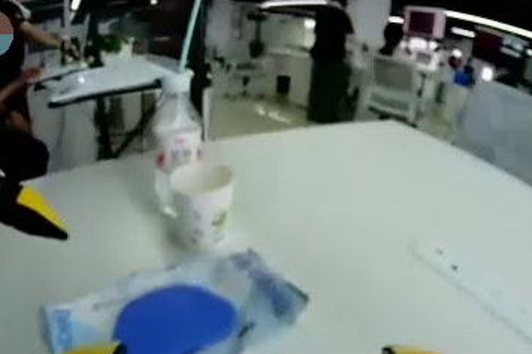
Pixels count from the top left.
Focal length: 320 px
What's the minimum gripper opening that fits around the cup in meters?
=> 0.057 m
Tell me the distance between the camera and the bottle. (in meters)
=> 0.344 m
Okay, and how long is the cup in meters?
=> 0.096 m
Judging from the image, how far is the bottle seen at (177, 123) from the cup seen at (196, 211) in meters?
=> 0.111 m
